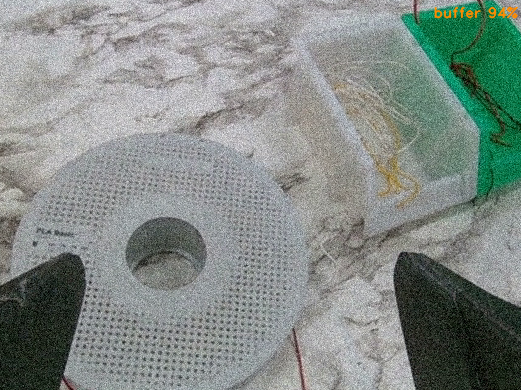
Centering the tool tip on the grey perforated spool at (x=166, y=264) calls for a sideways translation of 7.3 cm to the left.
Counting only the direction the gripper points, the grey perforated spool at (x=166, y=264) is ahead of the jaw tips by 15.4 cm.
